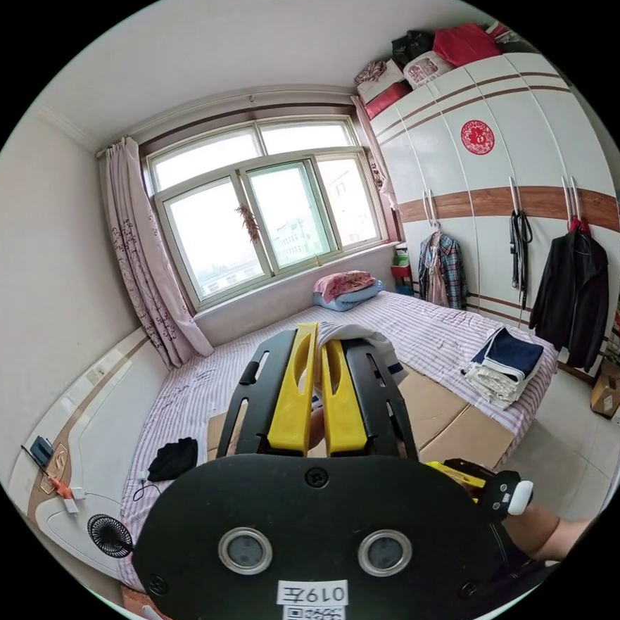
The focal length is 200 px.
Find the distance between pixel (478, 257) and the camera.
2248 millimeters
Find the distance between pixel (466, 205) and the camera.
2086 millimeters
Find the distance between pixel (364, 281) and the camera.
3017 millimeters
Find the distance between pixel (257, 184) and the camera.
3189 millimeters
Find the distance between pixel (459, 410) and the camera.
936 millimeters
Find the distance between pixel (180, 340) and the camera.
2662 millimeters
